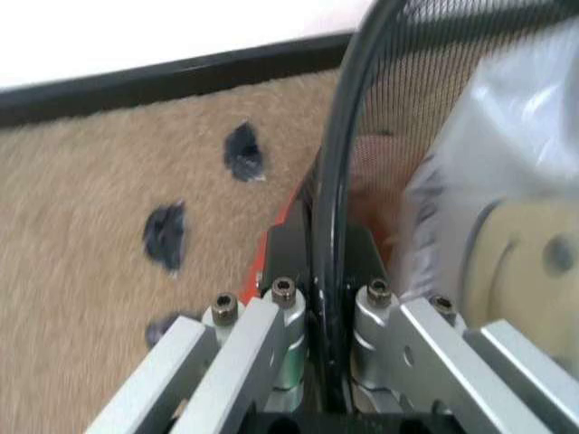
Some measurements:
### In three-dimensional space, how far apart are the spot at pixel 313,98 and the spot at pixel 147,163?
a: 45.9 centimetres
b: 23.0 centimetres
b

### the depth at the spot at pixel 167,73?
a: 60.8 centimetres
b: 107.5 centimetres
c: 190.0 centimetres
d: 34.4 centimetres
d

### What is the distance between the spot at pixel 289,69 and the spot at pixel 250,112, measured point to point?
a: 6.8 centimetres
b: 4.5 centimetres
a

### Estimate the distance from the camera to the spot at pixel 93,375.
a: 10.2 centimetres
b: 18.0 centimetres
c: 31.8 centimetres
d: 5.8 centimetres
c

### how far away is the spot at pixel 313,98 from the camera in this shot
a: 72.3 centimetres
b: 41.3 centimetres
b

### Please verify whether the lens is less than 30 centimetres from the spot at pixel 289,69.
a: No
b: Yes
a

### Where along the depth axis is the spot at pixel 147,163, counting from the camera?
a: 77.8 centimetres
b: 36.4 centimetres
b

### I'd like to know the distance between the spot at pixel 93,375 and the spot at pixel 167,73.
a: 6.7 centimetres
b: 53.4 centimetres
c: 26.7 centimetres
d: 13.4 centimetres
c

